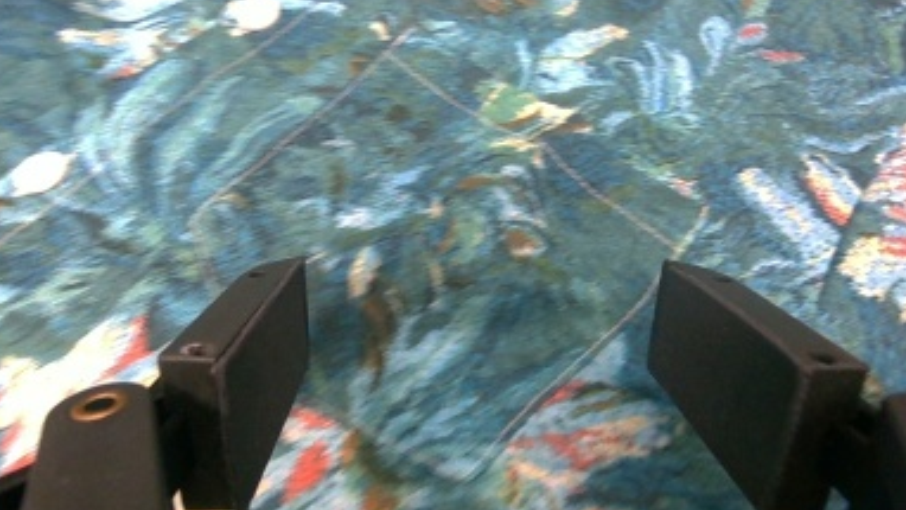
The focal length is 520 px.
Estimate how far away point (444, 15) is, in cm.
16.0
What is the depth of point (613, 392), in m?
0.109
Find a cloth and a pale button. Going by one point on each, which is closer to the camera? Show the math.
Cloth: at (461, 205), depth ≈ 13.1 cm
Pale button: at (252, 10), depth ≈ 16.5 cm
Comparison: 13.1 < 16.5
Closer to the camera: cloth
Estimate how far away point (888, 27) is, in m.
0.149
